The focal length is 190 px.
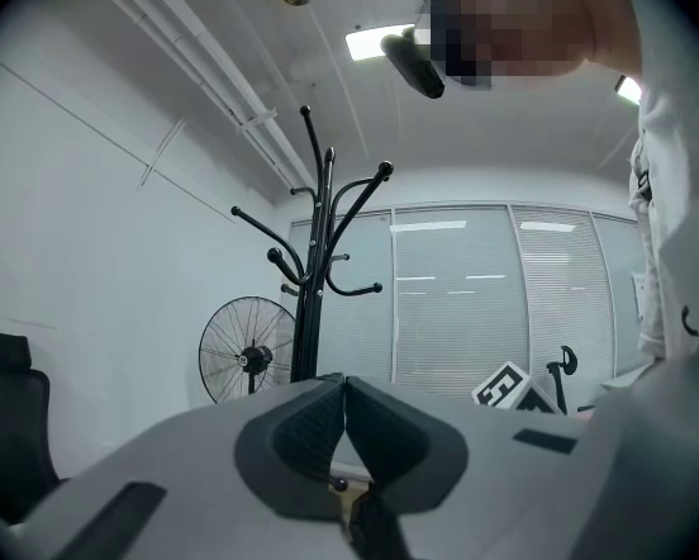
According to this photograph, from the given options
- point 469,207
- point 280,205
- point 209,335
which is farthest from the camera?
point 280,205

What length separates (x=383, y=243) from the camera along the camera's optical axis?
5.437ft

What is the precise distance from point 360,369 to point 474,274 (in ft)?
3.893

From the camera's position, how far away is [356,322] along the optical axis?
5.027ft

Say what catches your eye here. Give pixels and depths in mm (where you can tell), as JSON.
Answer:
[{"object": "glass wall", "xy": [497, 297]}, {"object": "coat stand", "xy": [315, 271], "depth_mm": 355}]

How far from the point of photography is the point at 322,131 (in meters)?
1.982

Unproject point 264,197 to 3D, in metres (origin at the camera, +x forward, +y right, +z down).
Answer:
(1.988, -0.974, -0.963)

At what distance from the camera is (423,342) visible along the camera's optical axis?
4.452 feet

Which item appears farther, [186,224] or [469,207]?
[469,207]

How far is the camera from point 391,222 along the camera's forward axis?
5.551ft

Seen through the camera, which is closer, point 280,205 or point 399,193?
point 399,193

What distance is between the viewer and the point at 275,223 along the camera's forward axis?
2076 mm

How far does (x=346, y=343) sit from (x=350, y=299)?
37.1 cm

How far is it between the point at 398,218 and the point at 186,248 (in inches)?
68.85

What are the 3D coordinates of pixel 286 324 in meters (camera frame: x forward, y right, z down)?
(1.202, -0.414, 0.297)

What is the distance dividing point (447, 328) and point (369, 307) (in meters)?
0.637

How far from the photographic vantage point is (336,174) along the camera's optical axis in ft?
6.660

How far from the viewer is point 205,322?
1.229 metres
